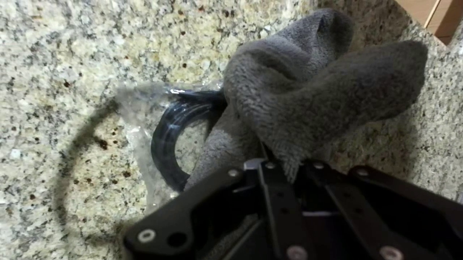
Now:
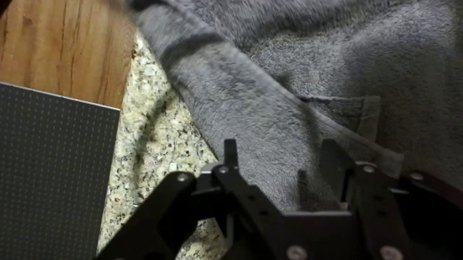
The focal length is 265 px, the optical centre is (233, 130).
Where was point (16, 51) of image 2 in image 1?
out of view
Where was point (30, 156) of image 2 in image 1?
out of view
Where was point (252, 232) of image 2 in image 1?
on the gripper
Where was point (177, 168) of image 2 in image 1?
[21, 156]
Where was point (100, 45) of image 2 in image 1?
out of view
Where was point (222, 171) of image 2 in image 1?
on the gripper
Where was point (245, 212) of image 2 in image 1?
on the gripper
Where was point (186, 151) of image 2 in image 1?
[36, 138]
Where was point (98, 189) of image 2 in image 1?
out of view
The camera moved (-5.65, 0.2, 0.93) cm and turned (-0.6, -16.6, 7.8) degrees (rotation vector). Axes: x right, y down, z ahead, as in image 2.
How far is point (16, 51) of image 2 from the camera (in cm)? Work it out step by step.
Match in image 1: out of view, so can't triangulate
Depth ~ 105.9 cm
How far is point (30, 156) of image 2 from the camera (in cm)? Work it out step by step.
Match in image 1: out of view, so can't triangulate
Depth ~ 113.7 cm
